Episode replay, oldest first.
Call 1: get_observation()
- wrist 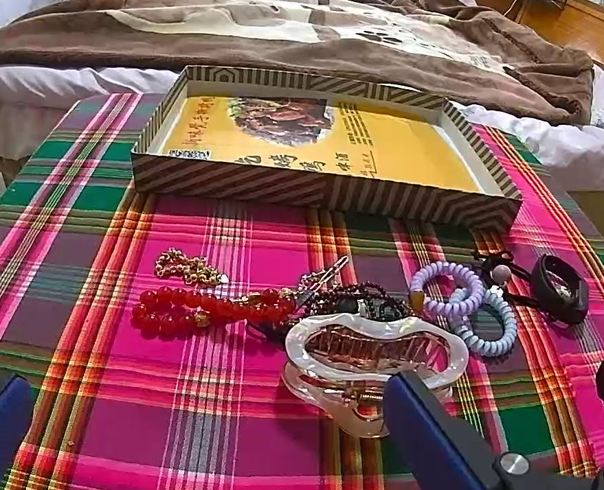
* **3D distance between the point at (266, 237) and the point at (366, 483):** 176 mm
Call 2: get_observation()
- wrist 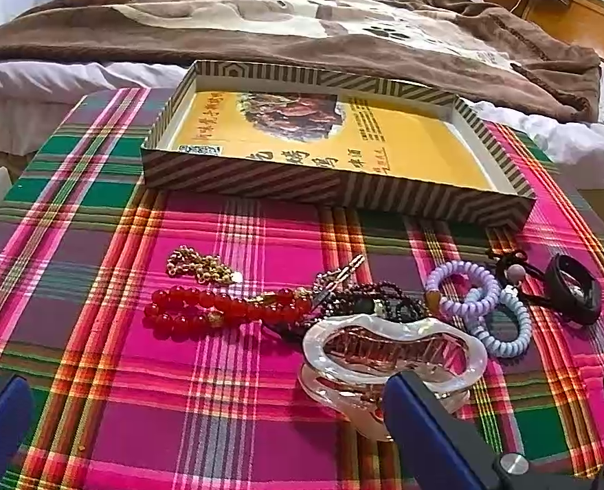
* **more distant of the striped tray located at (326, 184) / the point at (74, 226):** The striped tray located at (326, 184)
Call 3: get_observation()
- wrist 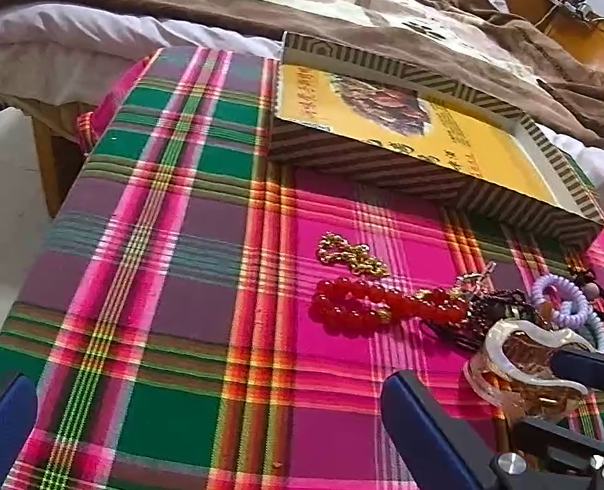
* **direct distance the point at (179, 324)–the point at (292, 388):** 59 mm
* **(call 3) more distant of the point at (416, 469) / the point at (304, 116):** The point at (304, 116)
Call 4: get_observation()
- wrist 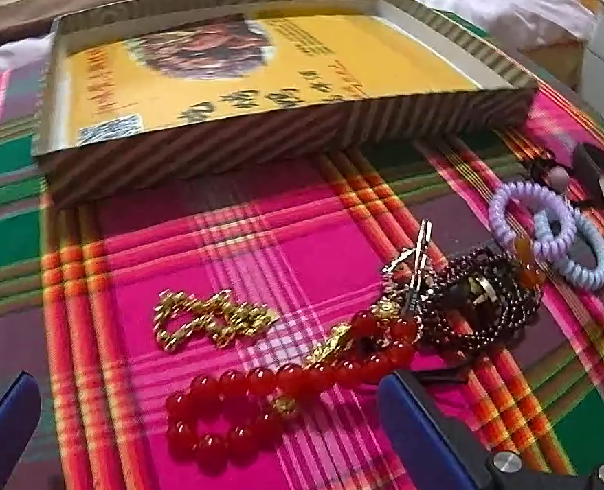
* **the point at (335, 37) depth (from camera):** 335 mm
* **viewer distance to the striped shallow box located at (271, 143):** 202 mm
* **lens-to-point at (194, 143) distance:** 183 mm
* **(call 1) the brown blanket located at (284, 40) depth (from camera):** 885 mm
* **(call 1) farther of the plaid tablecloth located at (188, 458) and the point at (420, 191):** The point at (420, 191)
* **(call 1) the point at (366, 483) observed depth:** 171 mm
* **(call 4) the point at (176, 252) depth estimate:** 171 mm
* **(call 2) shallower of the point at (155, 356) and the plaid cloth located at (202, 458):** The plaid cloth located at (202, 458)
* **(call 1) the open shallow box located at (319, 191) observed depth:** 313 mm
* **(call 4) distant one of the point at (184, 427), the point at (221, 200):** The point at (221, 200)
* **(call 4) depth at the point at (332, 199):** 203 mm
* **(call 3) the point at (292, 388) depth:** 177 mm
